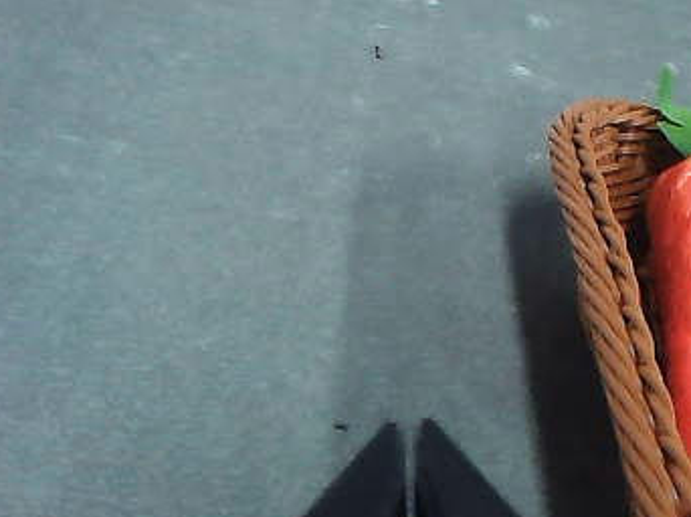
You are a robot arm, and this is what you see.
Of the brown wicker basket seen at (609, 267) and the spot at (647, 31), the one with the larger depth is the spot at (647, 31).
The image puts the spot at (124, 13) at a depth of 0.45 meters.
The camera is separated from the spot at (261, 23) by 0.47 meters.
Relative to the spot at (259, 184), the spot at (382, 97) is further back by 0.07 meters.
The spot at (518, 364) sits 0.31 meters from the camera.
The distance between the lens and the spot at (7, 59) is 0.40 meters.
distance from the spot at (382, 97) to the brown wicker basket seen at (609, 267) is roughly 0.21 meters
